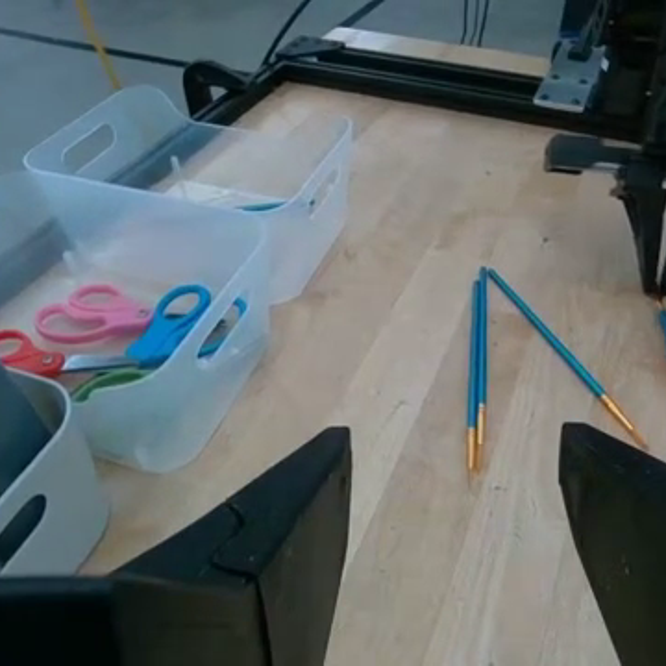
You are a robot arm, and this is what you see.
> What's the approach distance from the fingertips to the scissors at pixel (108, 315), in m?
0.272
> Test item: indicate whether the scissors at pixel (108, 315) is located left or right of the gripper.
left
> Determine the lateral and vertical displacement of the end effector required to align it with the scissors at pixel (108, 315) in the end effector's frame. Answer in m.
0.197 left, then 0.062 down
